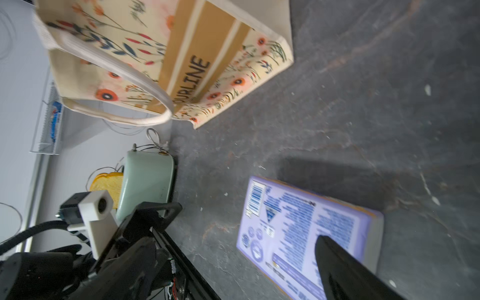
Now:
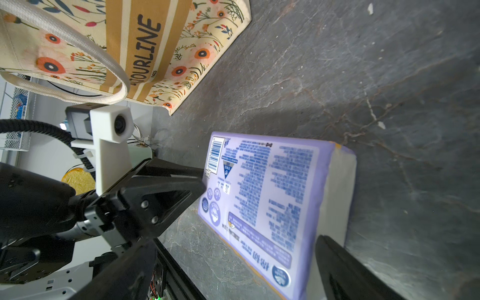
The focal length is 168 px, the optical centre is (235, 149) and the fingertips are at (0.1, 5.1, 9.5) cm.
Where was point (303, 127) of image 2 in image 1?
[351, 181]
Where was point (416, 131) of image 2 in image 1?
[471, 215]
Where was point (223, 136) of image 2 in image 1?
[264, 183]
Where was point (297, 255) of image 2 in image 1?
out of view
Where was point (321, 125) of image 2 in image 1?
[370, 184]
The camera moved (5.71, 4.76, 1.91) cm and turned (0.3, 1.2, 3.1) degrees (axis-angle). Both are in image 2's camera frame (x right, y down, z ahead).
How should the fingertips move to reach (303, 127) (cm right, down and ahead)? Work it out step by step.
Same point in image 1: (351, 181)
Lens distortion: small, but non-square pixels can throw off triangulation
Estimated depth: about 17.0 cm
Right of the camera: about 7.0 cm
Down from the camera: about -2.0 cm
Offset = (right, down, depth) - fingertips = (7.0, -2.0, 17.0) - (0.1, 5.1, 9.5) = (6.9, -7.1, 7.5) cm
Is that point where the fingertips would close? no
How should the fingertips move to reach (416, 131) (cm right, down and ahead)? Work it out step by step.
Same point in image 1: (471, 215)
Lens distortion: small, but non-square pixels can throw off triangulation
Estimated depth: about 10.8 cm
Right of the camera = (x - centre x) * depth / focal length = (416 - 235) * 10.8 / 168 = 11.6 cm
Down from the camera = (y - centre y) * depth / focal length = (131 - 149) * 10.8 / 168 = -1.2 cm
Offset = (right, down, depth) - fingertips = (11.6, -1.2, 10.8) - (0.1, 5.1, 9.5) = (11.5, -6.3, 1.3) cm
Is that point where the fingertips would close? no
